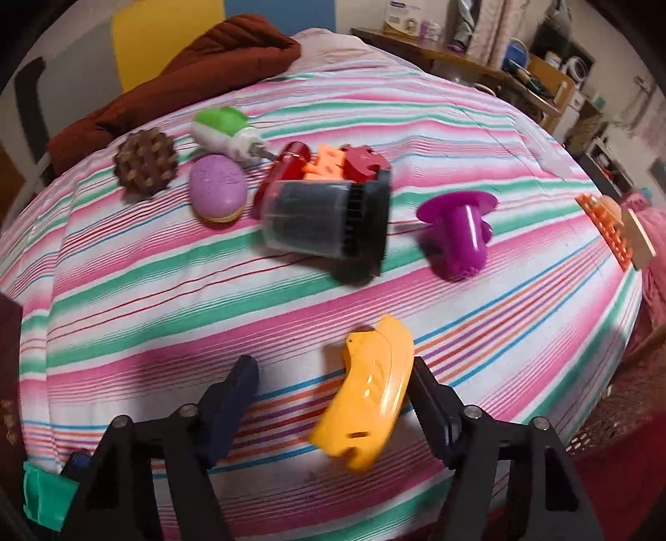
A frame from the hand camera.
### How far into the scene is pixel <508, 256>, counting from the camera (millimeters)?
161

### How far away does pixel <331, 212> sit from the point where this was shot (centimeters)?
11.5

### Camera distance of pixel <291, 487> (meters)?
0.092

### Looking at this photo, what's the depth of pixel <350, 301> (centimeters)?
13.9

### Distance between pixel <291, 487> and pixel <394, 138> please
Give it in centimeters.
28.9

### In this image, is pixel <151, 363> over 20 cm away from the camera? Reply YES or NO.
NO

